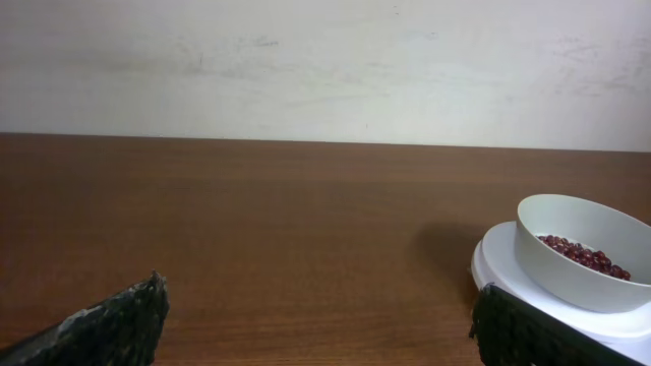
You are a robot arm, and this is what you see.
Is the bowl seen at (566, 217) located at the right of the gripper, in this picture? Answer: Yep.
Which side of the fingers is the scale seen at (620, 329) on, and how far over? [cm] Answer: Right: 23.0cm.
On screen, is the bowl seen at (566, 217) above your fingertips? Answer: Yep.
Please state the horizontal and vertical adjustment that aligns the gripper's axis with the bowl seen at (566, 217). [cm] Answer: Right: 24.3cm, down: 10.4cm.
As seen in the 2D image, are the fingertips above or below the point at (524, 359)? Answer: Above.
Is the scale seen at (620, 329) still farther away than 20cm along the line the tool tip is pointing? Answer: Nope.
